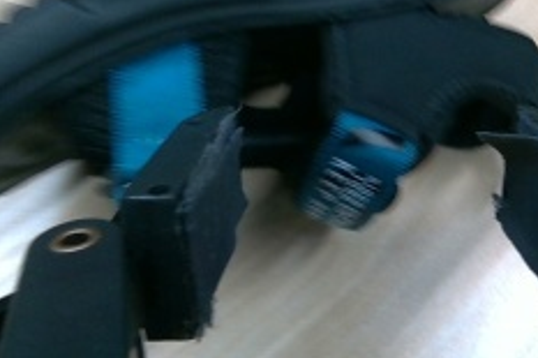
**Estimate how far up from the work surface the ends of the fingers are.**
The drop is 7.3 centimetres.

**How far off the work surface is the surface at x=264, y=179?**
Its height is 0.0 centimetres.

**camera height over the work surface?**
The camera is at 16.8 centimetres.

